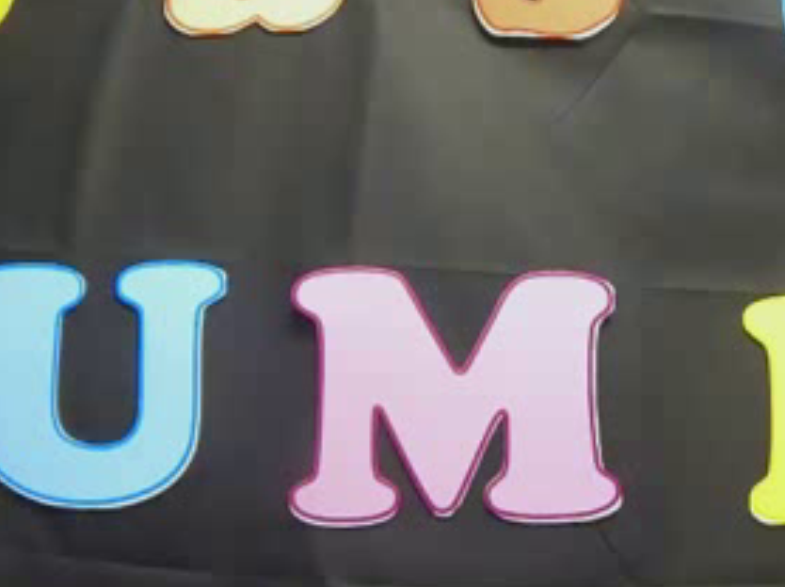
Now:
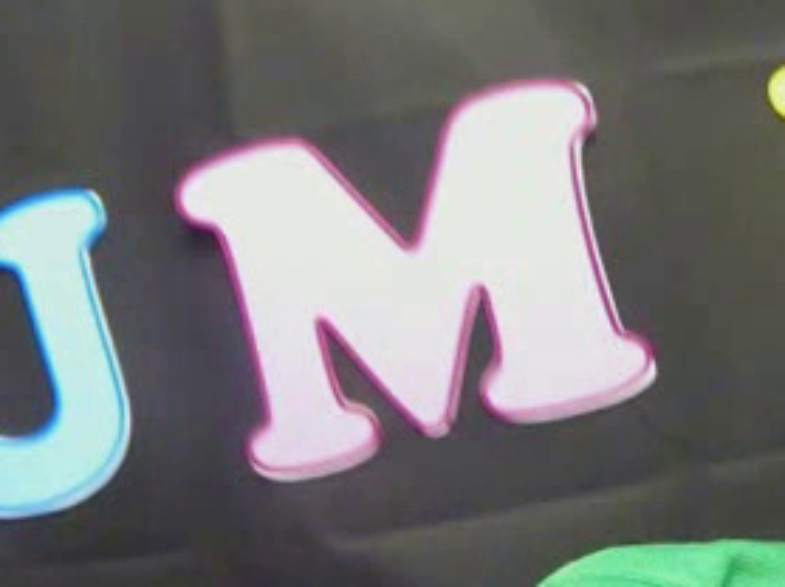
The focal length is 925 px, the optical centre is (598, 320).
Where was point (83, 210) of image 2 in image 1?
[210, 279]
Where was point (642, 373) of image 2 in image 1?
[611, 503]
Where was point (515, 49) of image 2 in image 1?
[568, 245]
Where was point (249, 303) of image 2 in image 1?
[326, 383]
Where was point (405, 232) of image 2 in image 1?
[458, 359]
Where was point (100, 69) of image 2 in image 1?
[255, 177]
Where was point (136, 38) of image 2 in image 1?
[292, 167]
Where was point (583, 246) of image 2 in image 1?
[585, 401]
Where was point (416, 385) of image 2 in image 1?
[438, 475]
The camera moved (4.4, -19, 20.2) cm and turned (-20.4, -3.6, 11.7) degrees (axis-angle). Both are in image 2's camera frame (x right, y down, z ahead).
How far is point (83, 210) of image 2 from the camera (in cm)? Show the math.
In image 1: (210, 279)
Lens distortion: too large to triangulate
Estimated depth ≈ 70.8 cm
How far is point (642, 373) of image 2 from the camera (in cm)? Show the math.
In image 1: (611, 503)
Lens distortion: too large to triangulate
Estimated depth ≈ 76.0 cm
